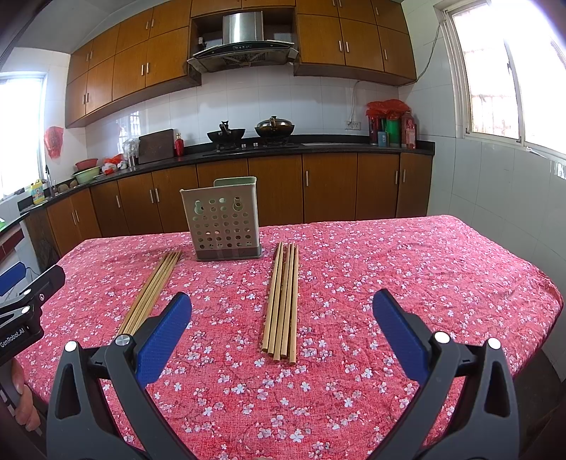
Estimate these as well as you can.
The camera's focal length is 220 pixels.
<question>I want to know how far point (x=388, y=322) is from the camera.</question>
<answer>8.7 centimeters</answer>
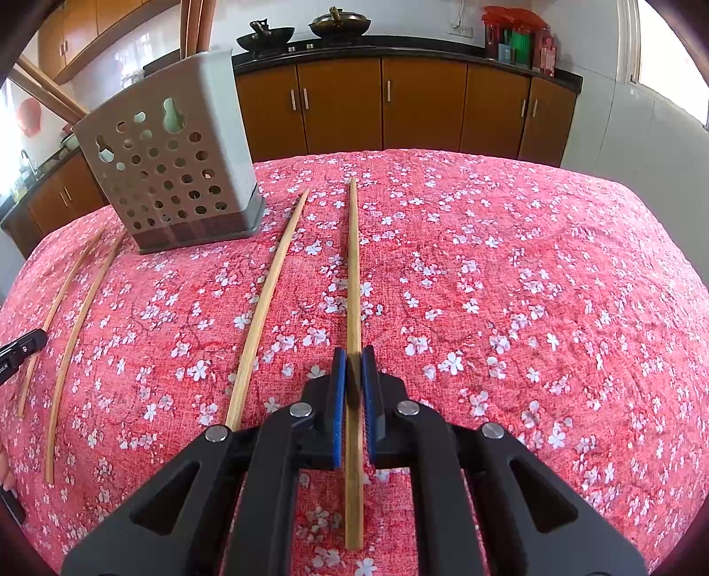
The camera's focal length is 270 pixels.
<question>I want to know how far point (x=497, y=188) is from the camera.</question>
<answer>24.2 centimeters</answer>
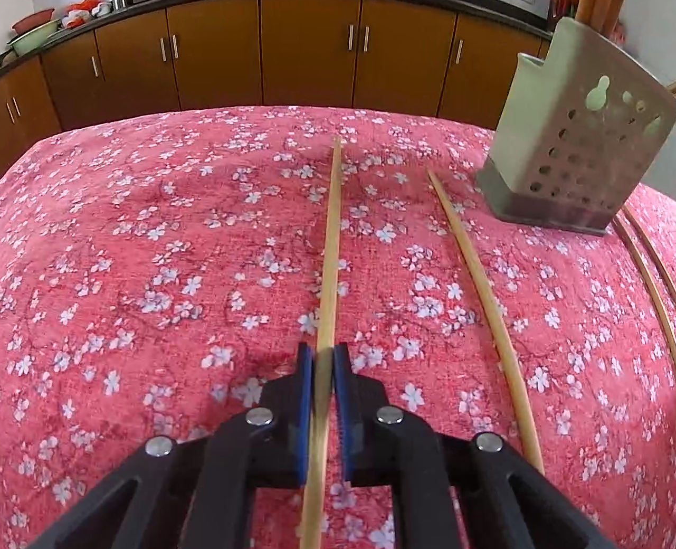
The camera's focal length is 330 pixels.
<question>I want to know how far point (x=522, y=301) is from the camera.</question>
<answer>15.7 centimeters</answer>
